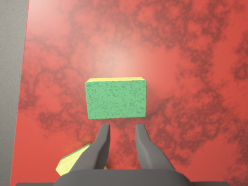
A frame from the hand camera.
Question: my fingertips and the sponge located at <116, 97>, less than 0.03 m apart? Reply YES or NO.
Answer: NO.

